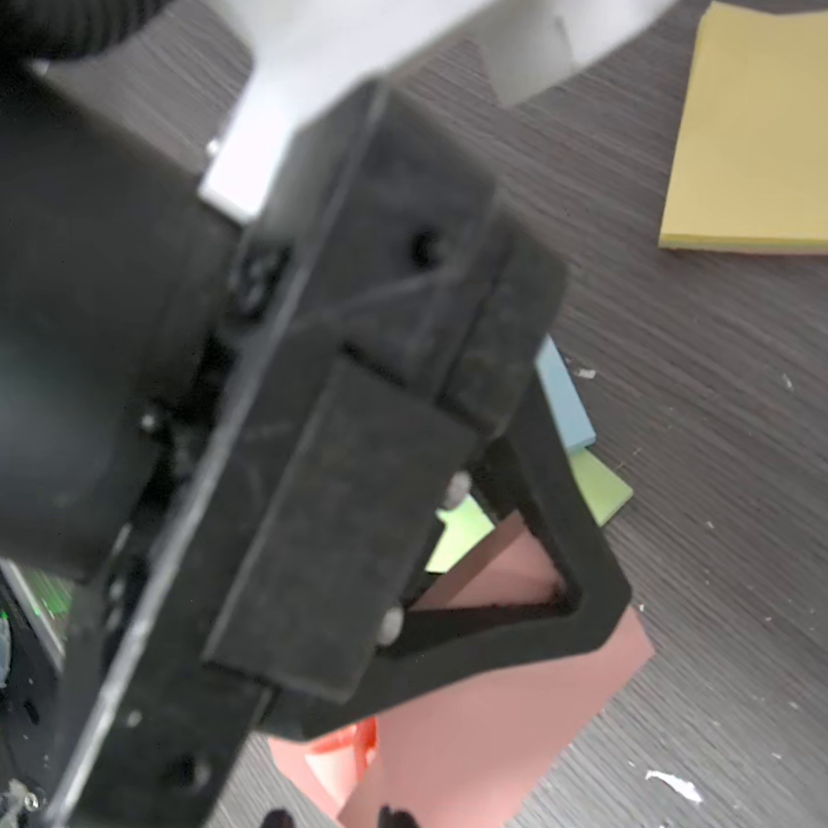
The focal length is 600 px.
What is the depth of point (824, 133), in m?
0.188
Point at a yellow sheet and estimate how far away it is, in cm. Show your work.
Position in the image: (825, 99)
Edge pixels: (814, 252), (827, 11)
Size in pixels = sqrt((827 - 814)**2 + (252 - 11)**2) = 241 px
Real size ~ 7.5 cm
Distance from the camera = focal length * real size / size in pixels = 600 * 7.5 / 241 = 18.7 cm
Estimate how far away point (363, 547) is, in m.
0.053
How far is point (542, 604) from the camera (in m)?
0.119
